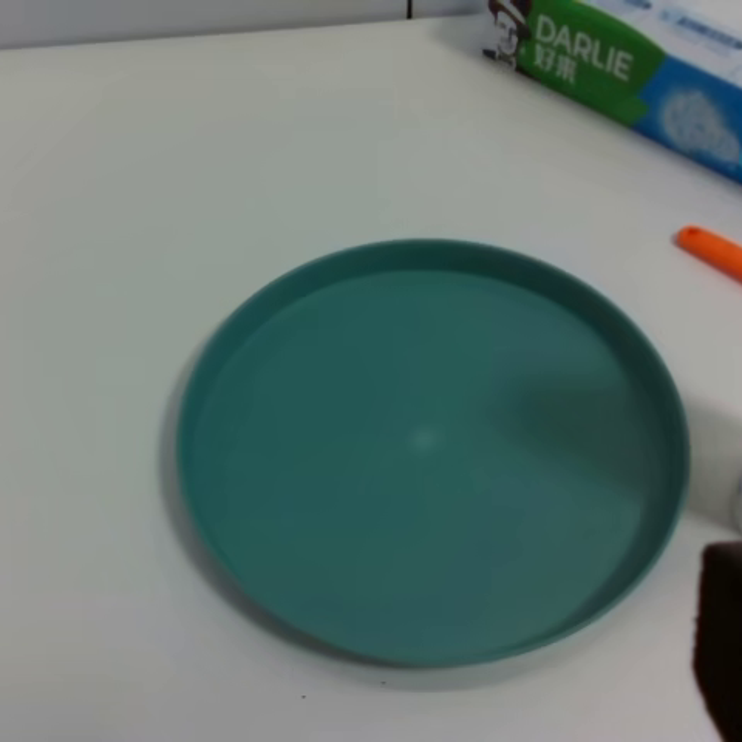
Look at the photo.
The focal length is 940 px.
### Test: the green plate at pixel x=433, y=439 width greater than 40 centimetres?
Nope

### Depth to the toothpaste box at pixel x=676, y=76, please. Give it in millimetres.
Close to 533 millimetres.

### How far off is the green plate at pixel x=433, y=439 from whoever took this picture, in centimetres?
It's roughly 43.0 centimetres from the lens.

